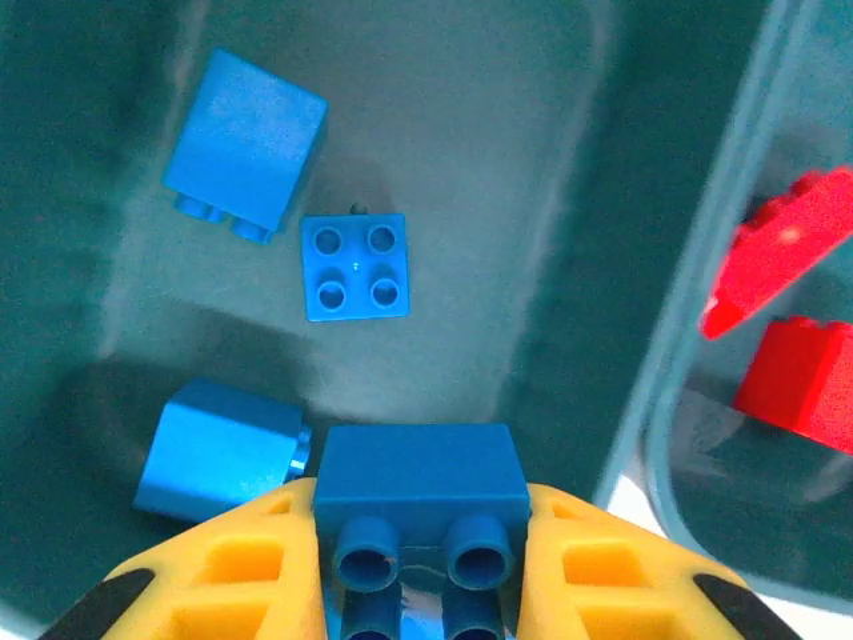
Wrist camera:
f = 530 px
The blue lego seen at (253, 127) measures 0.03 m across.
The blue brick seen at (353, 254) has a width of 0.03 m.
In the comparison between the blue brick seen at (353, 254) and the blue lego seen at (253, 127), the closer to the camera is the blue lego.
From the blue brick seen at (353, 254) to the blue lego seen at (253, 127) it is 0.04 m.
